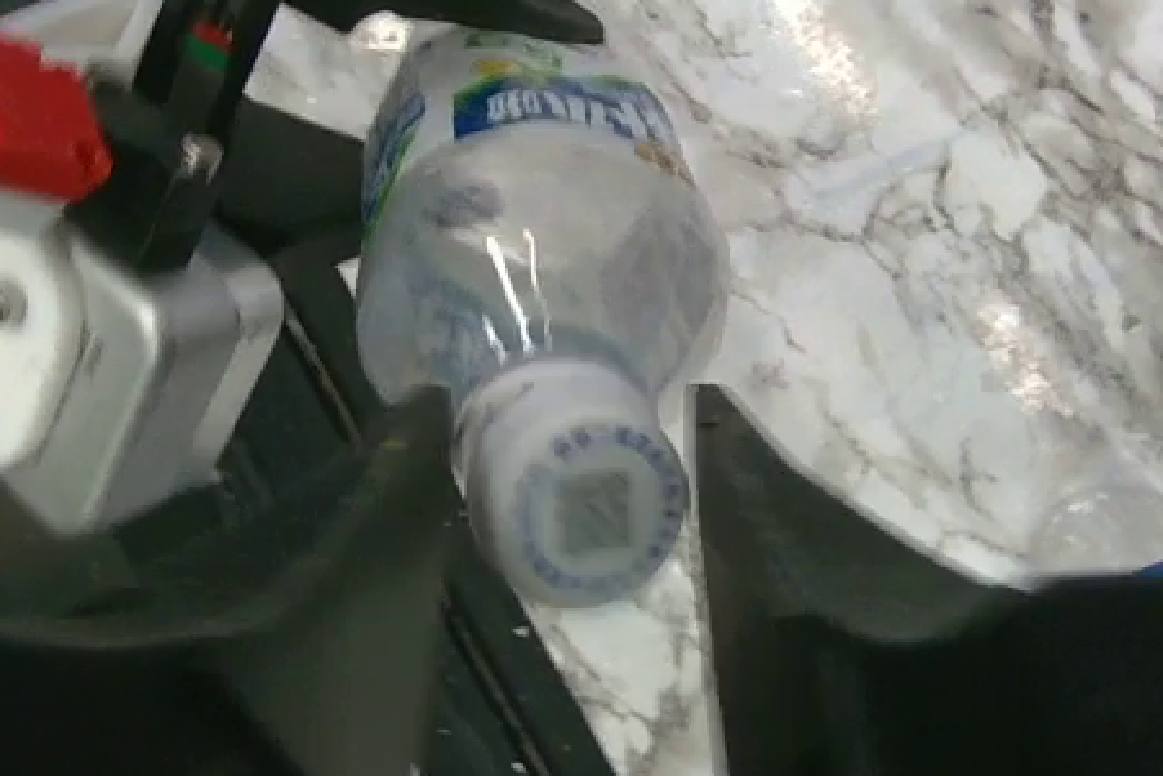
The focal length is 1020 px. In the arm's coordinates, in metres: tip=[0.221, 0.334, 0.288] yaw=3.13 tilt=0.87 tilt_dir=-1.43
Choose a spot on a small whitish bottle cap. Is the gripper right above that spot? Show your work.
Small whitish bottle cap: at (573, 475)
Where the gripper would land: (571, 407)
Offset right in the image ≈ 0.004 m
Offset up in the image ≈ -0.007 m
Image right, in the arm's axes = (cos(yaw), sin(yaw)) = (cos(3.13), sin(3.13)) = (-1.000, 0.012)
Image up, in the arm's axes = (-sin(yaw), cos(yaw)) = (-0.012, -1.000)
Move = offset right × image right + offset up × image up = 0.004 × (-1.000, 0.012) + (-0.007) × (-0.012, -1.000) = (-0.004, 0.007) m
New position = tip + move = (0.221, 0.334) + (-0.004, 0.007) = (0.217, 0.341) m
Length of the move = √((-0.004)² + 0.007²) = 0.008 m
Lined up (within 0.02 m)? 0.008 < 0.02, so yes
